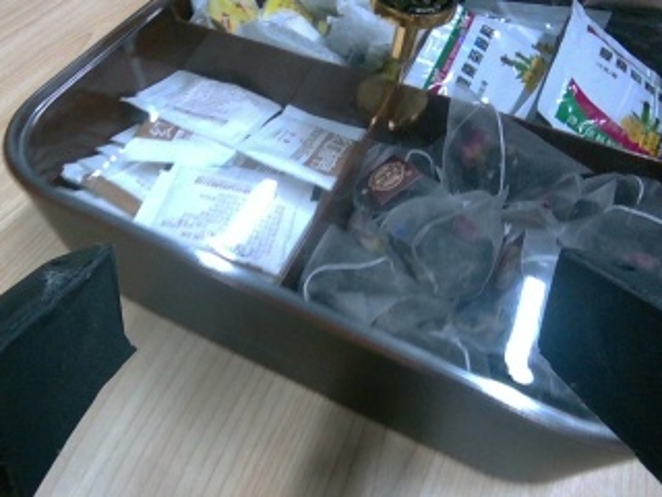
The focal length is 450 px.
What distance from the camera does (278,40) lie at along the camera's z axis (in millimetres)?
216

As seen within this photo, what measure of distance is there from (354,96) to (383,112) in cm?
2.4

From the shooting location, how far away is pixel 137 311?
19.0 centimetres

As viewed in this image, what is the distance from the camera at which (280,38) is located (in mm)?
222

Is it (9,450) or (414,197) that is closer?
(9,450)

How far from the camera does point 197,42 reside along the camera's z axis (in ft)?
0.749

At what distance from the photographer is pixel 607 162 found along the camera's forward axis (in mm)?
190

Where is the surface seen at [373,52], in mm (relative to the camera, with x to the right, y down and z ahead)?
(20, -96, 223)

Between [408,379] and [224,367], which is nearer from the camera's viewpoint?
[408,379]

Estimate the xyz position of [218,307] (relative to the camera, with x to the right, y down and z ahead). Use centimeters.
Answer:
(-3.9, 2.0, 15.2)

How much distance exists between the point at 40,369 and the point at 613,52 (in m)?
0.263

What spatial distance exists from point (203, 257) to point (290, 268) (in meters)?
0.037

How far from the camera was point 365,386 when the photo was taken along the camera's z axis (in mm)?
149

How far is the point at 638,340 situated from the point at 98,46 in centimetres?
21.9

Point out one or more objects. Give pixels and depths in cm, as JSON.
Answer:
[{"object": "metal tray", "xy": [286, 319], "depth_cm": 13.5}]

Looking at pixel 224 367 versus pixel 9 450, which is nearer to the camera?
pixel 9 450

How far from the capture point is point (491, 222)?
171mm

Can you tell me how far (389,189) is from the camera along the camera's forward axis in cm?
18.7
